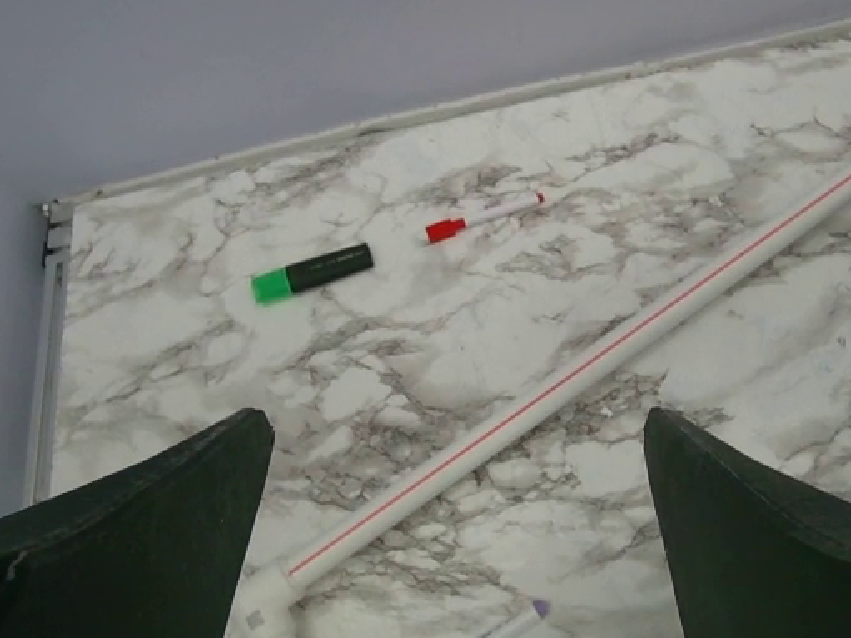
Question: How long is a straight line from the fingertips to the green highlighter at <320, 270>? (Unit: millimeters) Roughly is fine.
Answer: 436 mm

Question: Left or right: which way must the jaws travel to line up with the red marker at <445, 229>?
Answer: left

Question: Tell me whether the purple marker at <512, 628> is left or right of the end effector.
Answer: right

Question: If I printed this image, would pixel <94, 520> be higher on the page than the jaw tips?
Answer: no

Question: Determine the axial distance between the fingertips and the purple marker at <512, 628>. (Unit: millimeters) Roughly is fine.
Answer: 54 mm

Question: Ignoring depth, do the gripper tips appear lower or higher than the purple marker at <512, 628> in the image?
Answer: higher

